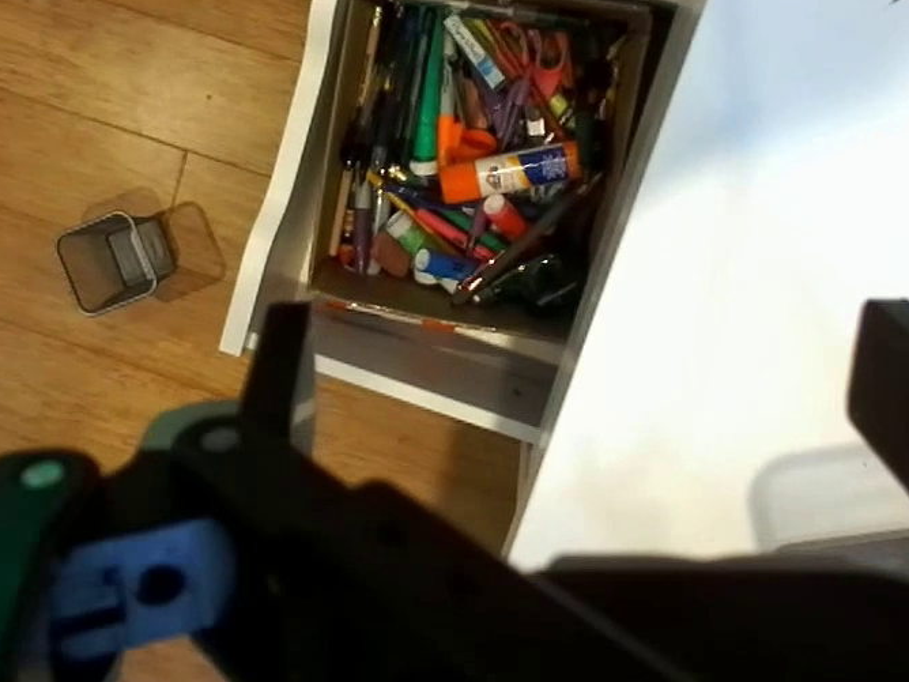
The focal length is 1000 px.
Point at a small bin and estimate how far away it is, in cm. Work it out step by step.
Pixel: (108, 263)
Edge pixels: (67, 278), (170, 238)
Size in the image = √((170 − 67)² + (278 − 238)²) = 110 px
True size ≈ 12.3 cm
Distance from the camera = focal length × true size / size in the image = 1000 × 12.3 / 110 = 111.8 cm
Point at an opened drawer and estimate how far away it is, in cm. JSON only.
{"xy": [294, 117], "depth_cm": 69.4}
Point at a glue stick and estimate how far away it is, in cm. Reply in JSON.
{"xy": [510, 172], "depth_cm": 73.1}
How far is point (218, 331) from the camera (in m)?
1.21
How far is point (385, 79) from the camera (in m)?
0.74
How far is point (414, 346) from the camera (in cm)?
80.0
